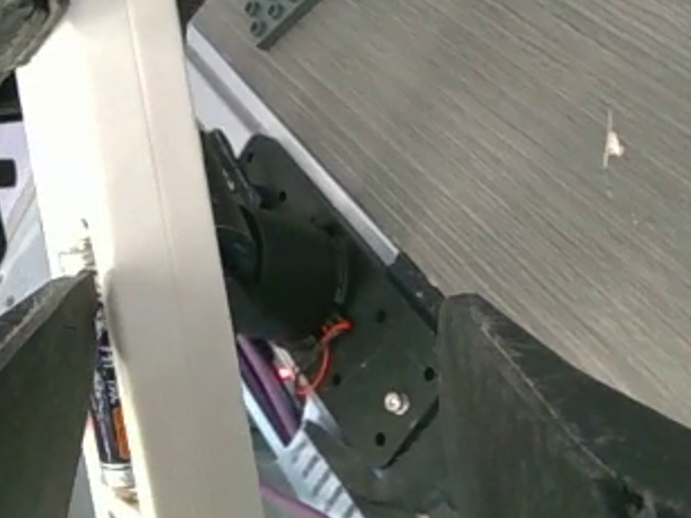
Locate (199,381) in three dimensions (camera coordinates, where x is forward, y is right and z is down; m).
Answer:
(0.156, -0.024, 0.019)

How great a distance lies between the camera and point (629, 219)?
39.5cm

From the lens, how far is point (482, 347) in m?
0.120

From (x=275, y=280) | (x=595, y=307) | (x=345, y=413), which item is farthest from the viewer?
(x=345, y=413)

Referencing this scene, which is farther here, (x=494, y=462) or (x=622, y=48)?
(x=622, y=48)

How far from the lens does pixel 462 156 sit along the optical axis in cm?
45.9

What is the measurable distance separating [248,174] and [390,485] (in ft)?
0.629

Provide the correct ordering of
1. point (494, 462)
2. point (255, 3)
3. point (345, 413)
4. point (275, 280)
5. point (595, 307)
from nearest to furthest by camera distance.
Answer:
point (494, 462), point (595, 307), point (275, 280), point (345, 413), point (255, 3)

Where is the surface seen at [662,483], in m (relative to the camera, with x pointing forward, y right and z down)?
(0.078, 0.024, 0.017)

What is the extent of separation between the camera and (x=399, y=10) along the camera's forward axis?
1.645 feet

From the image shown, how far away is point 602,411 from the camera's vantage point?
0.098m

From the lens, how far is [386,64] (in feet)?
1.648

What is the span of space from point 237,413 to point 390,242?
327mm

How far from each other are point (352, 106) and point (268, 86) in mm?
73

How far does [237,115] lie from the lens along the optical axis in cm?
58.1

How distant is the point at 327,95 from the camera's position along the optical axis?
0.530m

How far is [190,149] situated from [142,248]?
0.017 m

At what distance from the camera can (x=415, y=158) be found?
478 mm

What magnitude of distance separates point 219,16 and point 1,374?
1.769ft

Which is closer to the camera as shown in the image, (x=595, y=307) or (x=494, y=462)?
(x=494, y=462)

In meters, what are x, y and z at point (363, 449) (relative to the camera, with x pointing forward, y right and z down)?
(0.458, 0.007, 0.087)

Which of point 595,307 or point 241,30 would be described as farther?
point 241,30

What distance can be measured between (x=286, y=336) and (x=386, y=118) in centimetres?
12.3
